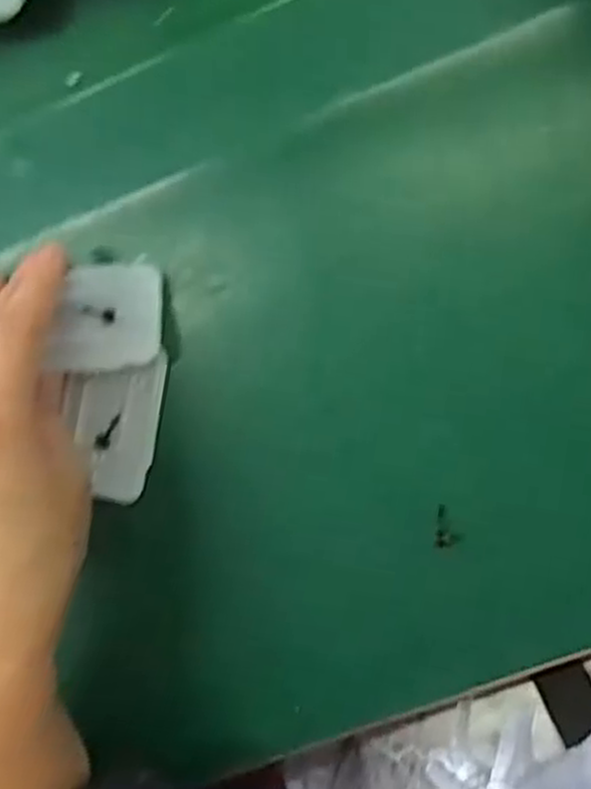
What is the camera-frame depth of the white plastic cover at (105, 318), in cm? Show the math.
Edge pixels: (51, 332), (162, 331)
Real size across the line of sight ≈ 4.7 cm
Apparent size = √((162 - 51)² + (332 - 331)²) = 111 px
Focal length ≈ 790 px
Depth = focal length · real size / apparent size = 790 · 4.7 / 111 = 33.5 cm
